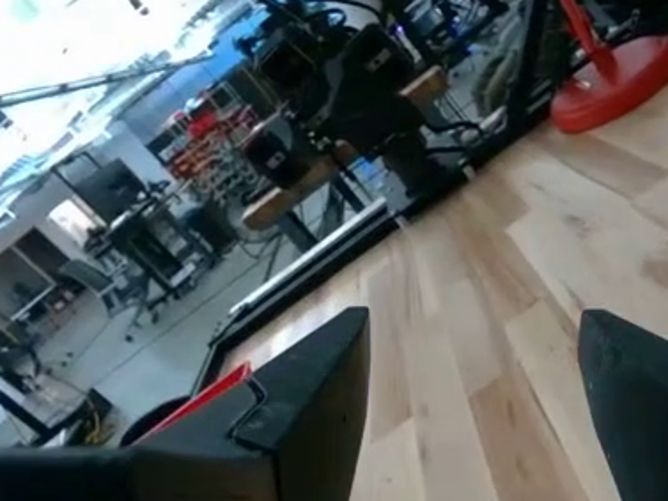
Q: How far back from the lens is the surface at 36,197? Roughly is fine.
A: The camera is 469 cm from the surface at 36,197.
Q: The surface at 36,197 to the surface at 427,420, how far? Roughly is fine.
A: The distance is about 490 cm.
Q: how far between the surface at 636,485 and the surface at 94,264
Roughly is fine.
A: About 510 cm.
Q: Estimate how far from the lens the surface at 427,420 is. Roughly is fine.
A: The surface at 427,420 sits about 37 cm away.
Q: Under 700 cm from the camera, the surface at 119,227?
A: Yes
